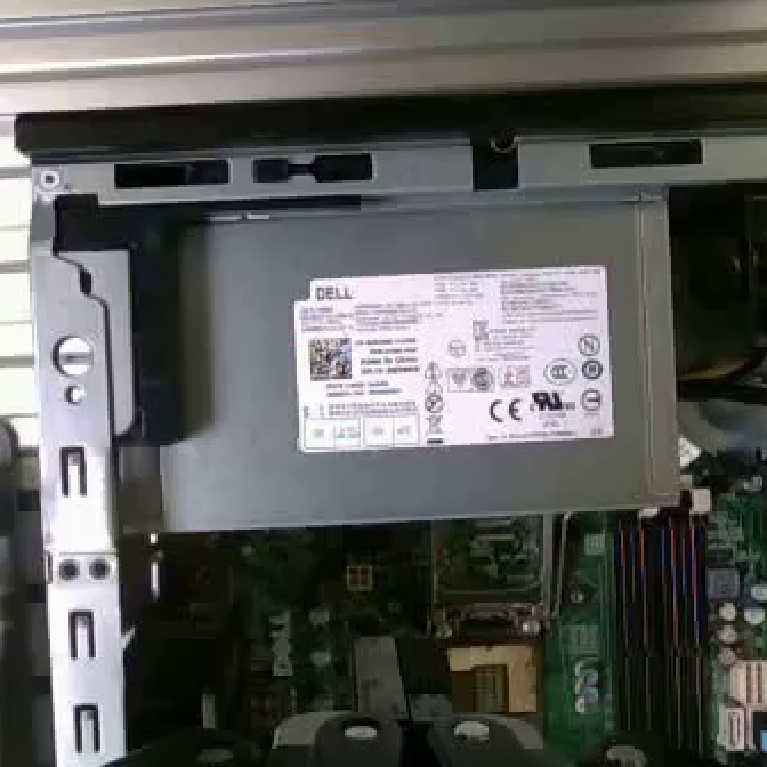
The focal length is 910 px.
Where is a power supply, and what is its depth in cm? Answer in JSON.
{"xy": [393, 386], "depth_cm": 22.3}
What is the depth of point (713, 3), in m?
0.367
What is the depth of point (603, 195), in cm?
21.9
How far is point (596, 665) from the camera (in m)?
0.369
